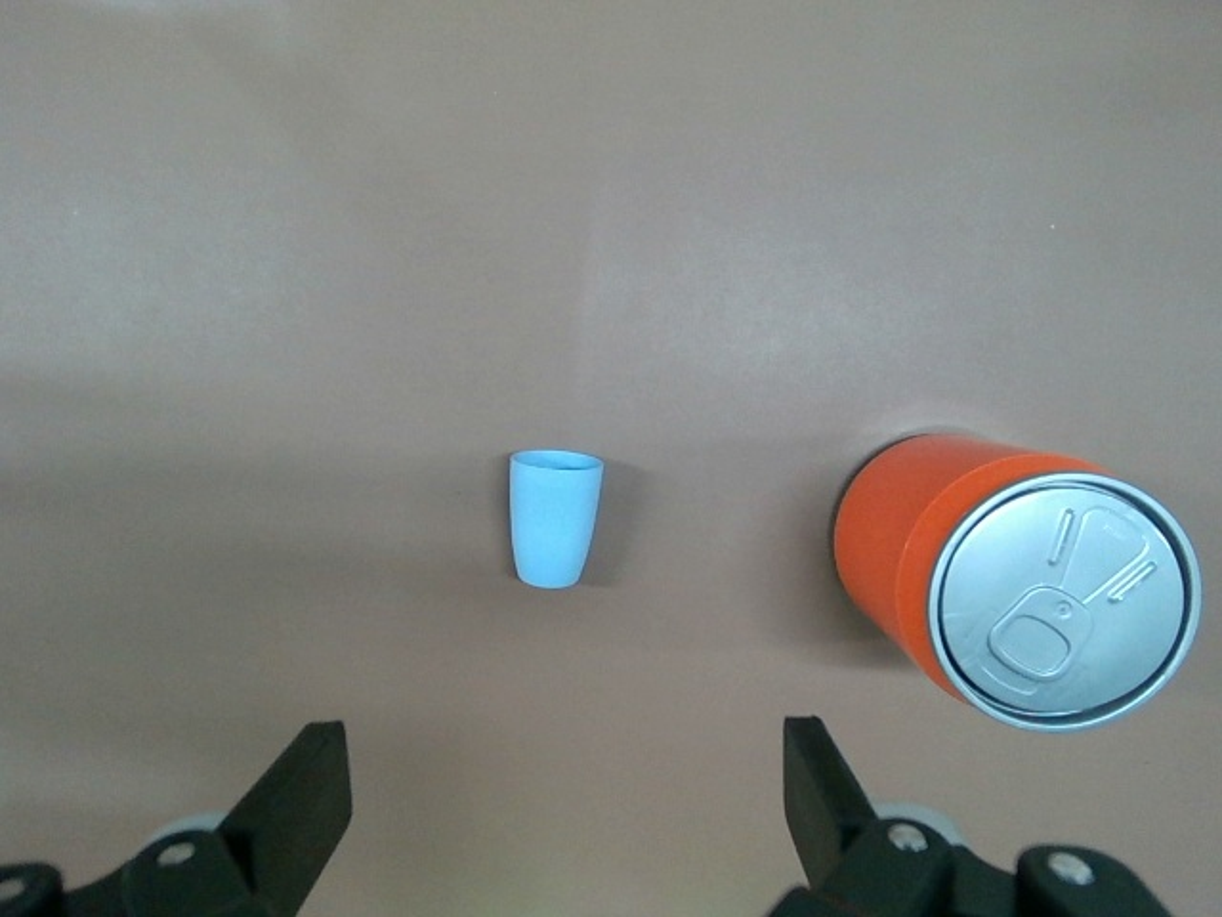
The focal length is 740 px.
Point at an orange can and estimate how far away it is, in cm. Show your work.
Pixel: (1028, 577)
Edges: (952, 694), (1075, 459)
Span in the image = sqrt((1075 - 952)**2 + (694 - 459)**2) = 265 px
Actual span ~ 16.6 cm
Depth = focal length * actual span / span in the image = 740 * 16.6 / 265 = 46.4 cm
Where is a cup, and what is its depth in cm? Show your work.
Pixel: (554, 482)
Edges: (556, 451), (556, 587)
Span in the image = 587 - 451 = 136 px
Actual span ~ 11.9 cm
Depth = focal length * actual span / span in the image = 740 * 11.9 / 136 = 64.8 cm
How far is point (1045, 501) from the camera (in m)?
0.45
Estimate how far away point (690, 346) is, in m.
0.64
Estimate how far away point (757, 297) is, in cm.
63.5
